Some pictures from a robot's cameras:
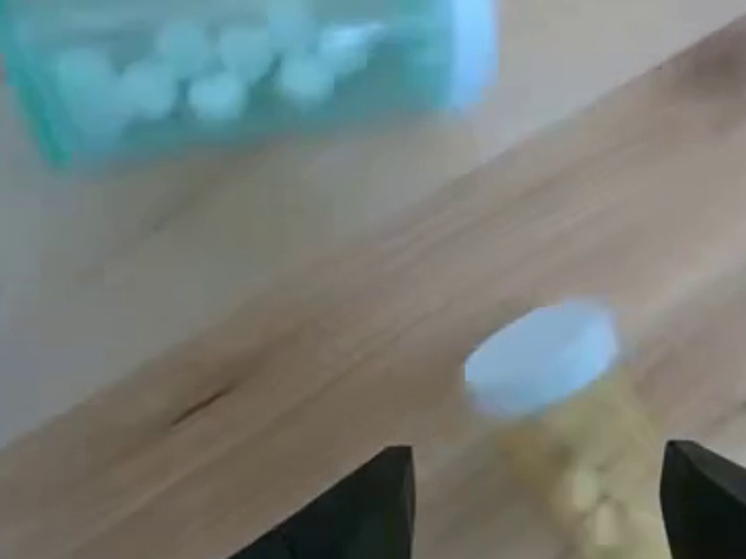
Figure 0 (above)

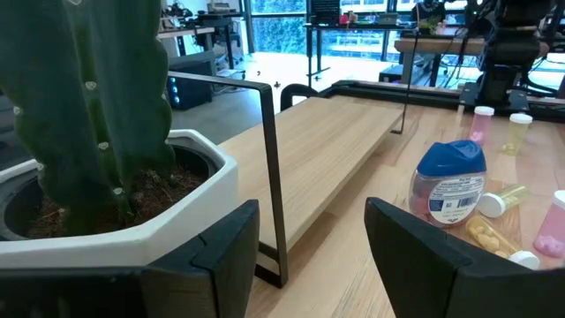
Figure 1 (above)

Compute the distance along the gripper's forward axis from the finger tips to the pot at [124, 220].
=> Looking down the gripper's axis, the fingertips are behind the pot at [124, 220] by 36 millimetres.
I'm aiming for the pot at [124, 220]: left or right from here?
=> To bring the tool in line with the pot at [124, 220], nudge it left.
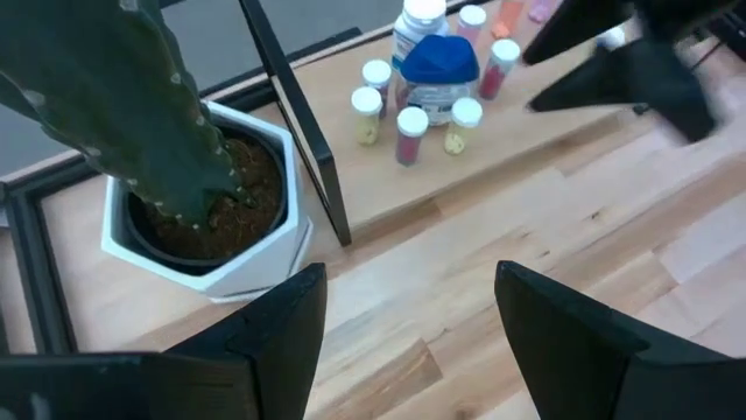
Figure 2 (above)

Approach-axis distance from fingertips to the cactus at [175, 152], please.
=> Looking down the gripper's axis, the fingertips are behind the cactus at [175, 152] by 82 millimetres.
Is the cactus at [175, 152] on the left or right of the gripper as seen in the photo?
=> The lateral correction needed for the cactus at [175, 152] is to the left.
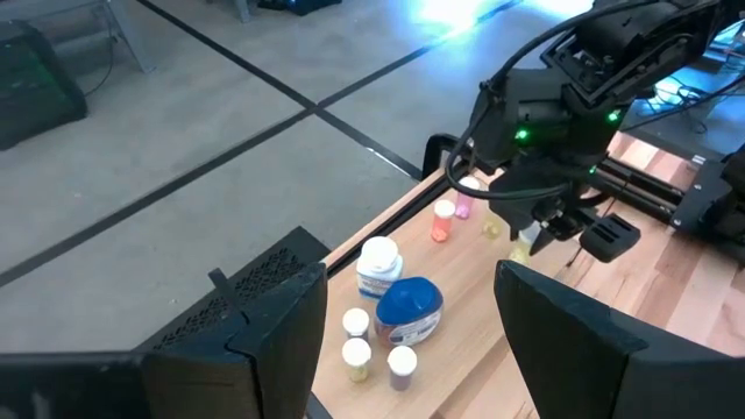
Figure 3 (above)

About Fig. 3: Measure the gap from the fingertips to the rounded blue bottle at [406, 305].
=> Distance from the claw tips to the rounded blue bottle at [406, 305] is estimated at 269 millimetres.
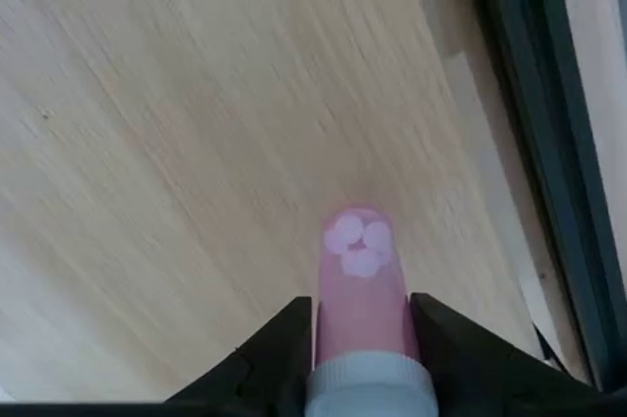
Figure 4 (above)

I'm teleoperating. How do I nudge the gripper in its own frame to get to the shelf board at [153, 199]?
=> The move that takes the tool tip to the shelf board at [153, 199], in its own frame, is 60 millimetres left, 22 millimetres up and 30 millimetres forward.
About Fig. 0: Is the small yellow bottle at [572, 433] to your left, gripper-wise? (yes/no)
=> No
